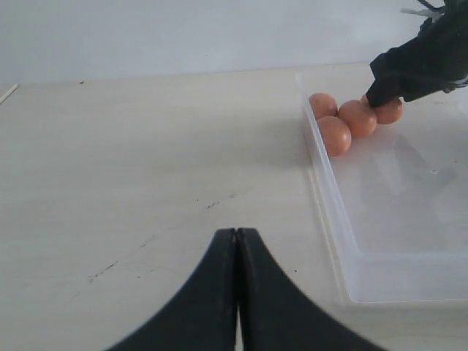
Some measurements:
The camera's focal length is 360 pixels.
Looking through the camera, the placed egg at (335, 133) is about 408 mm away.
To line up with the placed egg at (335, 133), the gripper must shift right.
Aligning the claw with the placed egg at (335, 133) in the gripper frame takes 114 mm to the right and 44 mm down.
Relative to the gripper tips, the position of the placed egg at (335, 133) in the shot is higher.
